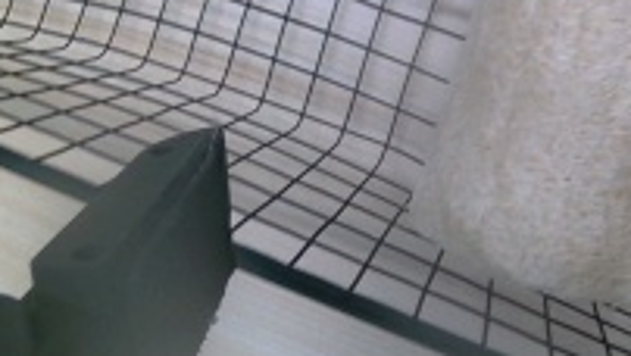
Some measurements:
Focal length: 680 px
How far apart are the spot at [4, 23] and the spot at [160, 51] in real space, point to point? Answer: I'd say 0.055 metres.
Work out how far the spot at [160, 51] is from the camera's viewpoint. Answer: It's about 0.215 metres away.
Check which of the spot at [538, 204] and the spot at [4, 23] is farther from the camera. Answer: The farther one is the spot at [4, 23].
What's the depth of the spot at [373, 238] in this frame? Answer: Depth: 0.201 metres.
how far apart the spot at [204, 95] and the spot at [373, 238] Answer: 0.068 metres or so.
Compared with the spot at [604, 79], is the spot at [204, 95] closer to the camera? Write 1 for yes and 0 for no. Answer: 0
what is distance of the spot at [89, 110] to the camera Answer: It's 0.228 metres away.
